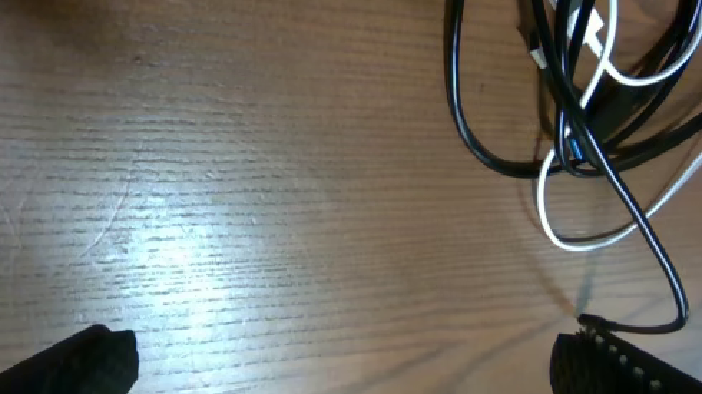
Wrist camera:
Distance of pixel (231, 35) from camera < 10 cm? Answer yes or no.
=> no
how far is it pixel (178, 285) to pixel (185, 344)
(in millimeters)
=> 30
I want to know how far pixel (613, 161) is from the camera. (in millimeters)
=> 246
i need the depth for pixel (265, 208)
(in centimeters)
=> 18.0
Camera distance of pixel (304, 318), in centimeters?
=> 21.2
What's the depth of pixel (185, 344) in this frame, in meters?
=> 0.192
